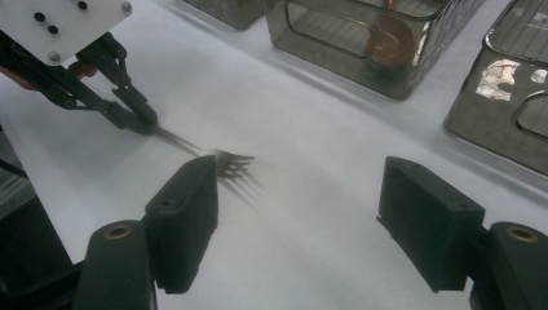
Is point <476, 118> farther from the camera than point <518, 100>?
Yes
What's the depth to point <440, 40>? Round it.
About 8 inches
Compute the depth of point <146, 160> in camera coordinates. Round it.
About 10 inches
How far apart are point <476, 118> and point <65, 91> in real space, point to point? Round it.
About 12 inches
